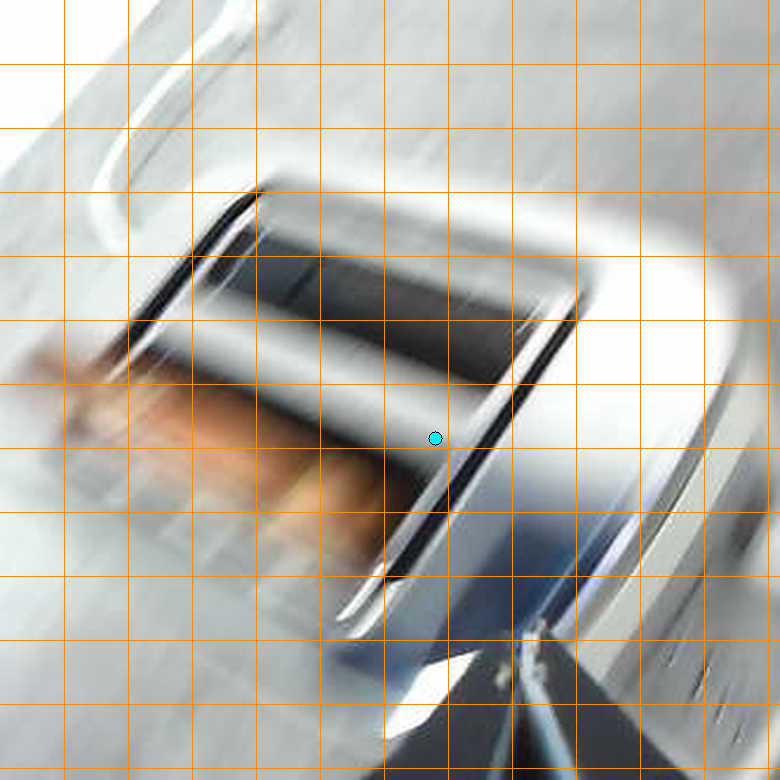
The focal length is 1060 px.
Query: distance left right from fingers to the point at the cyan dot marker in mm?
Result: 23 millimetres to the left.
